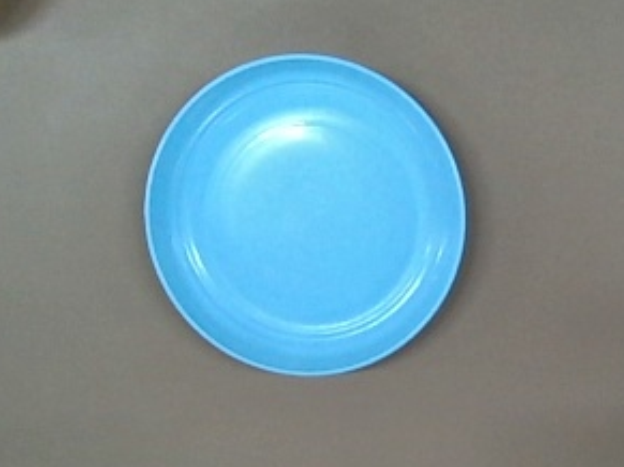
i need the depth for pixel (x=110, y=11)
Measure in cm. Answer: 54.5 cm
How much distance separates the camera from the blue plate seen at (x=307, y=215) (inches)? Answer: 21.1 in
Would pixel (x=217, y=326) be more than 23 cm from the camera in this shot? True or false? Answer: true
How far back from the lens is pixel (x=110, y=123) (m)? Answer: 0.553 m
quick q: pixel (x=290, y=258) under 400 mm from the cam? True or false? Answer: false
